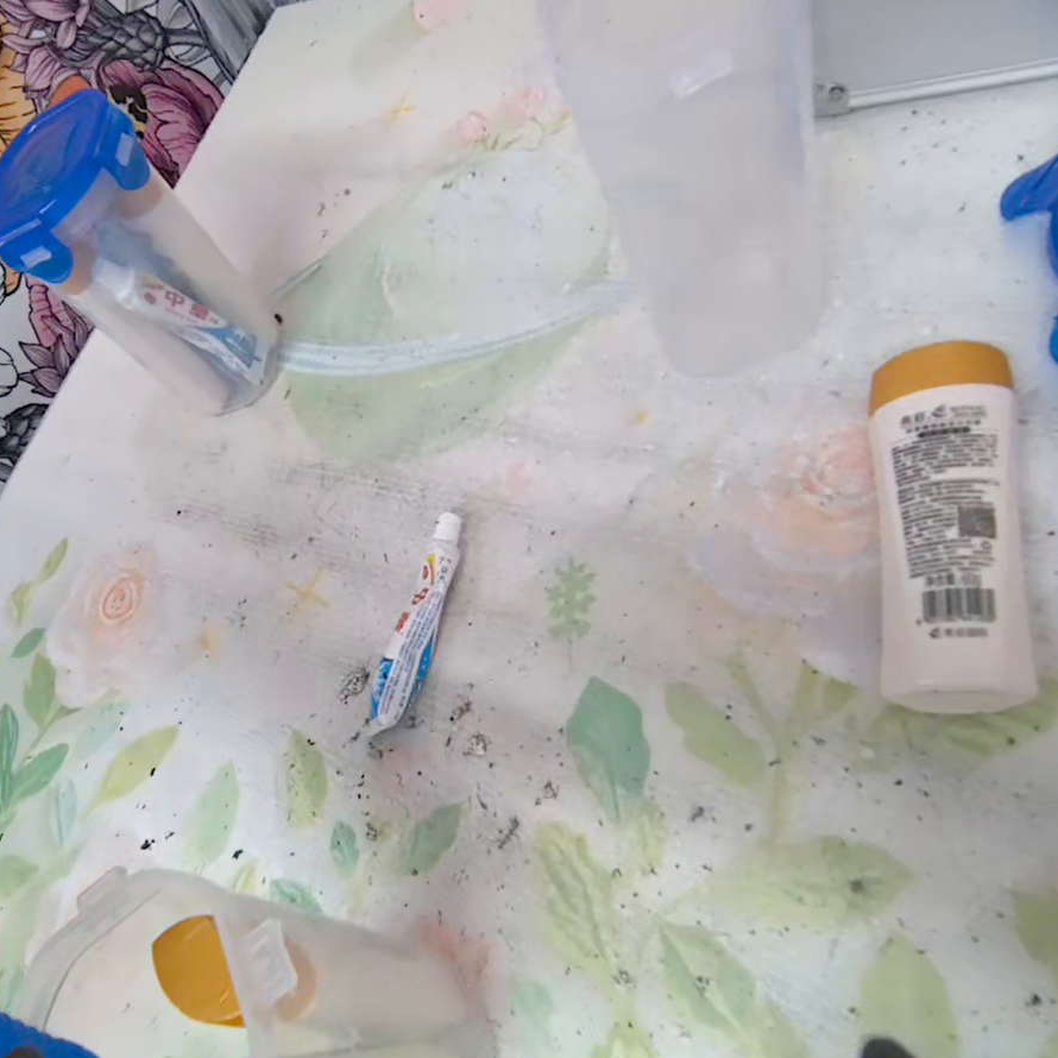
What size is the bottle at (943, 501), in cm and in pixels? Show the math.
Actual span ≈ 12.0 cm
Endpoints: (931, 345), (961, 713)
Apparent span = sqrt((961 - 931)^2 + (713 - 345)^2) = 369 px
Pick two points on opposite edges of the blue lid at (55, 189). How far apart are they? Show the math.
Actual span ≈ 8.3 cm
Endpoints: (1, 258), (120, 110)
Apparent span = sqrt((120 - 1)^2 + (258 - 110)^2) = 190 px
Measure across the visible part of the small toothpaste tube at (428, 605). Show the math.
Actual span ≈ 9.4 cm
Endpoints: (375, 733), (461, 527)
Apparent span = sqrt((461 - 375)^2 + (733 - 527)^2) = 223 px
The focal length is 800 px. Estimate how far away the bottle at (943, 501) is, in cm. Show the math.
Depth = focal length * actual span / apparent span = 800 * 12.0 / 369 = 26.0 cm
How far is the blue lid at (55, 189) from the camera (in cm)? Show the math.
Depth = focal length * actual span / apparent span = 800 * 8.3 / 190 = 34.9 cm
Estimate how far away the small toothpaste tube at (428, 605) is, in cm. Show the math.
Depth = focal length * actual span / apparent span = 800 * 9.4 / 223 = 33.7 cm
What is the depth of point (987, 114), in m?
0.325
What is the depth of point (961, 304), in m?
0.302
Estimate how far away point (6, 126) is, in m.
0.580
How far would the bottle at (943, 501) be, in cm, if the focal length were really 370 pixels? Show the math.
Depth = focal length * actual span / apparent span = 370 * 12.0 / 369 = 12.0 cm
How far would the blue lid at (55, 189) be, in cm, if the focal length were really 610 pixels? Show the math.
Depth = focal length * actual span / apparent span = 610 * 8.3 / 190 = 26.6 cm
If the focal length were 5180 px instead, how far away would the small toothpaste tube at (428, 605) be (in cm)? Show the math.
Depth = focal length * actual span / apparent span = 5180 * 9.4 / 223 = 218.3 cm
